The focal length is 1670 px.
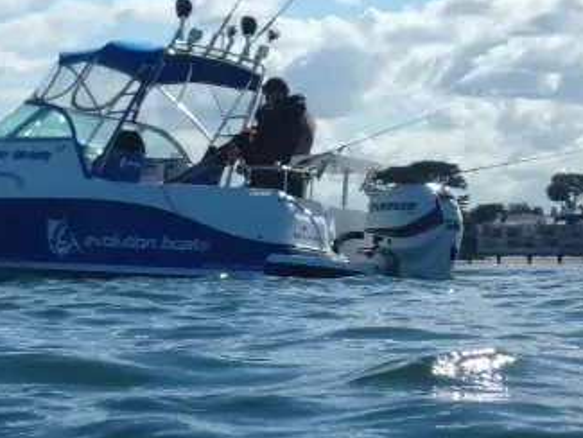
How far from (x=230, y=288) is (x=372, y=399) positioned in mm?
11173

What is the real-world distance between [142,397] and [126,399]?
8 centimetres

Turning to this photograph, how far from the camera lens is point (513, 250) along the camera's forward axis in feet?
253

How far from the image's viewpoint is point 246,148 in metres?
21.7

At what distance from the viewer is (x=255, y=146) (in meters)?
21.7

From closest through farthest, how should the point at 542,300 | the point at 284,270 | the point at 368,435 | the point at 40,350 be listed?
the point at 368,435
the point at 40,350
the point at 542,300
the point at 284,270

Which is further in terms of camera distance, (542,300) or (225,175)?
(225,175)

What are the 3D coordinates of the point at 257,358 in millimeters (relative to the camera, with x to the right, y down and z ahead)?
(-180, 730, 8763)

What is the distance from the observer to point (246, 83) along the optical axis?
2305 cm

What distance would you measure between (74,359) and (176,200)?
12.5 metres

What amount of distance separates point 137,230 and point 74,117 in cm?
173

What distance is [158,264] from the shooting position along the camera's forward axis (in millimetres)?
20581

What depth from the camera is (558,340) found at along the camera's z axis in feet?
33.7

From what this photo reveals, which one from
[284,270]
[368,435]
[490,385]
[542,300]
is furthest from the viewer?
[284,270]

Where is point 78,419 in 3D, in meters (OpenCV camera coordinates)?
(-0.82, 0.77, 6.35)

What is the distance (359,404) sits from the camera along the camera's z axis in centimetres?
667

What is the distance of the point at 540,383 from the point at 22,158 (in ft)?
47.6

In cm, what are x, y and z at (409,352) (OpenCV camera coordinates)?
(62, 70, 885)

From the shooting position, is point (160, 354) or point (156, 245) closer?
point (160, 354)

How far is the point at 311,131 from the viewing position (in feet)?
72.9

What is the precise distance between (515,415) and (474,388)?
81 cm

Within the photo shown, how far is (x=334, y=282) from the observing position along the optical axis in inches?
778

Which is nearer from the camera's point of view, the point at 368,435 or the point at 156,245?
the point at 368,435
